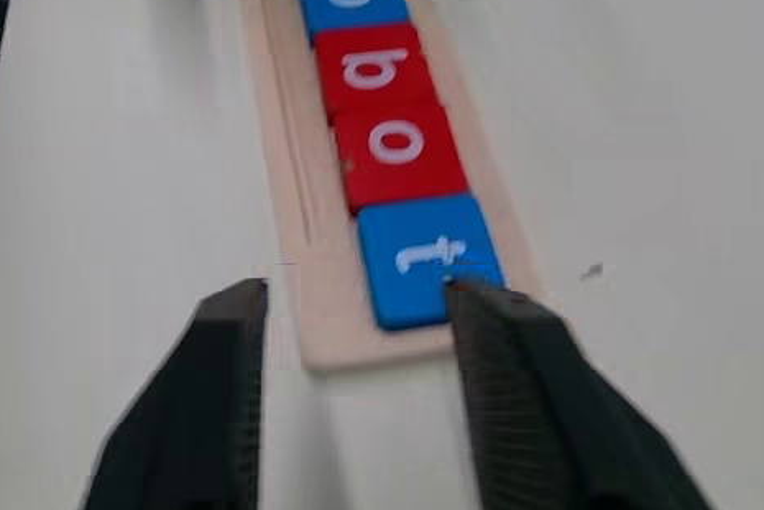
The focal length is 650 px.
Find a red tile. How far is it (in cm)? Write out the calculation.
Pixel: (396, 148)
Edges: (341, 164), (453, 142)
Size in the image = √((453 - 341)² + (164 - 142)²) = 114 px
Real size ≈ 2.9 cm
Distance from the camera = focal length · real size / size in the image = 650 · 2.9 / 114 = 16.5 cm
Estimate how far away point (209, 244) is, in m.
0.160
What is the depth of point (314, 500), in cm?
12.3
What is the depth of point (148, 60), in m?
0.194
